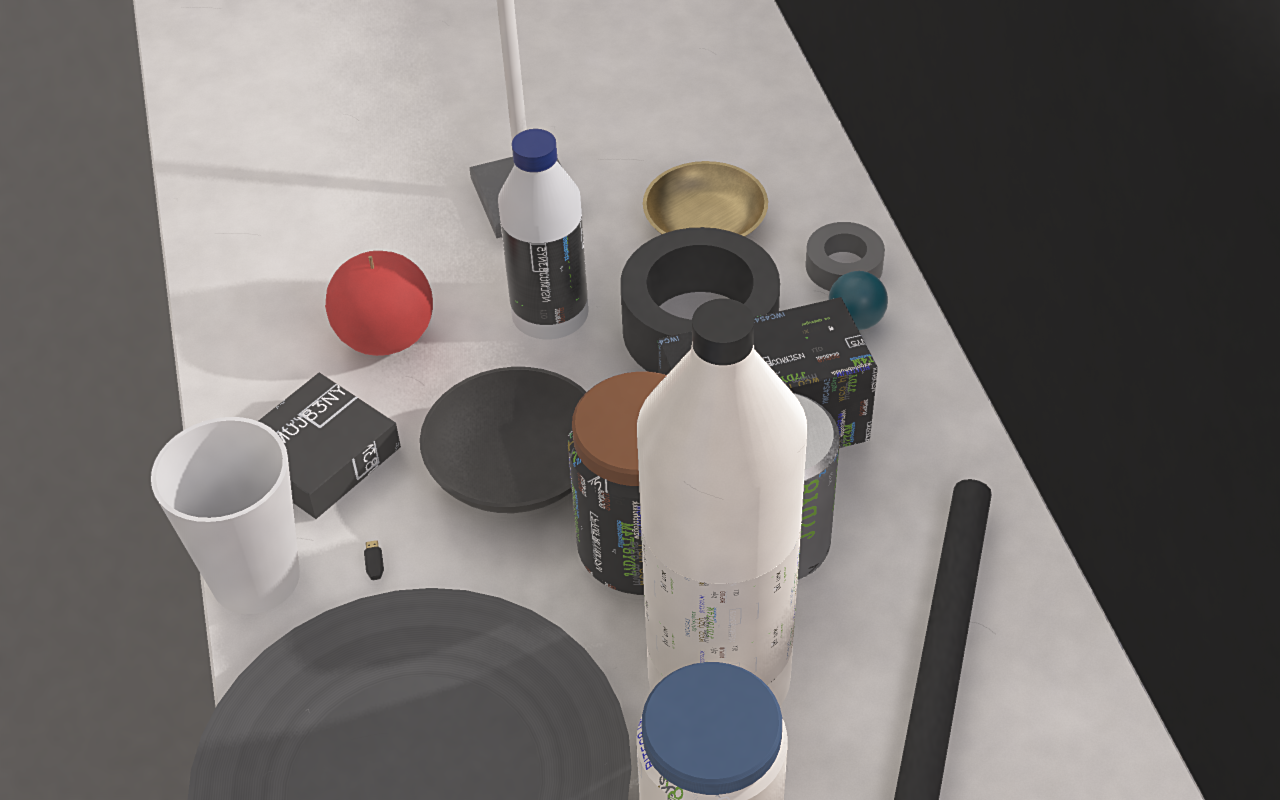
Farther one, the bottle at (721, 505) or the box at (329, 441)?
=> the box
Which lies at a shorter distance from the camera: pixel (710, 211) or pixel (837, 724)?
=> pixel (837, 724)
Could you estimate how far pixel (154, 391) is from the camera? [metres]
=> approx. 2.19 m
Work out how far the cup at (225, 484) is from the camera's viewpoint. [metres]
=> approx. 1.11 m
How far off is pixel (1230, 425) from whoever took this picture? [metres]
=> approx. 1.44 m
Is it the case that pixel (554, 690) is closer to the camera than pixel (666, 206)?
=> yes
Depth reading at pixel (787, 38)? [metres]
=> approx. 1.50 m
